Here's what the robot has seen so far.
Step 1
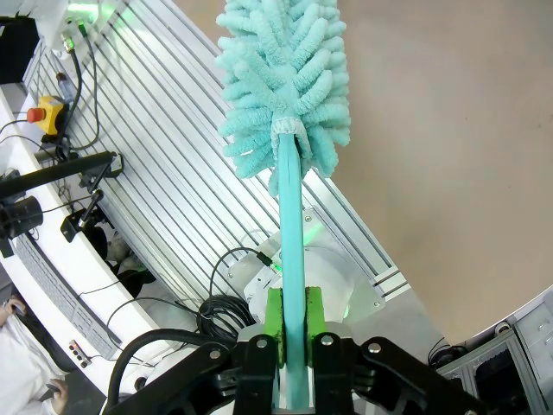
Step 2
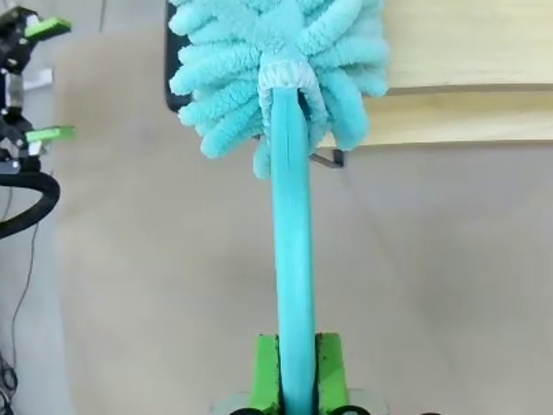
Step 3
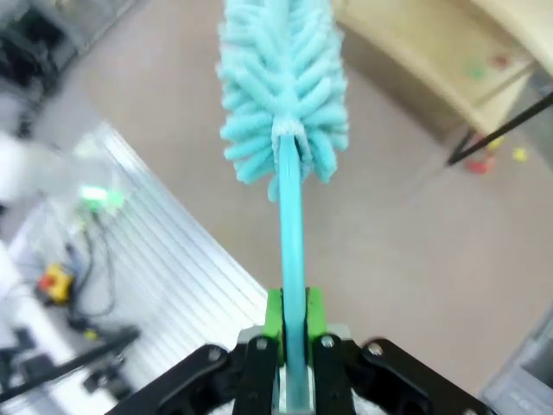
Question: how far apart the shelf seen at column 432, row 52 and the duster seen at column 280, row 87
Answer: 37.6cm

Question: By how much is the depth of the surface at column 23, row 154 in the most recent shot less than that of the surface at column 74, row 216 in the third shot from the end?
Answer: 18.5cm

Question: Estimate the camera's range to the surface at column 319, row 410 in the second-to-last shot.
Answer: 11.5cm

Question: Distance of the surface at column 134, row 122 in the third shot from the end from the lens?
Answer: 58.4cm

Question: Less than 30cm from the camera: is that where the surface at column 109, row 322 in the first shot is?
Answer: No

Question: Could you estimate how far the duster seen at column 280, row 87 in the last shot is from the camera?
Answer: 12.3cm

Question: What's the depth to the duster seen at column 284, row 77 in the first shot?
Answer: 12.3cm

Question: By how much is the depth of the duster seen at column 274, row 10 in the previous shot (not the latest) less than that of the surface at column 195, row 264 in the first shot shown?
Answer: 53.7cm

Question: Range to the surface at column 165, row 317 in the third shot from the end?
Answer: 69.6cm

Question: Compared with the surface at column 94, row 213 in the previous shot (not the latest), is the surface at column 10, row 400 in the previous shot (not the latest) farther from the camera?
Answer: Yes

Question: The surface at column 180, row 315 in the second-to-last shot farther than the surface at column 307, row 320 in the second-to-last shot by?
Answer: 48.0cm

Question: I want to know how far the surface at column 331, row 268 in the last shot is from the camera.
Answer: 52.1cm

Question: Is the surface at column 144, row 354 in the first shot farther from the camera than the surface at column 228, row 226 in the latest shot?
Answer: Yes

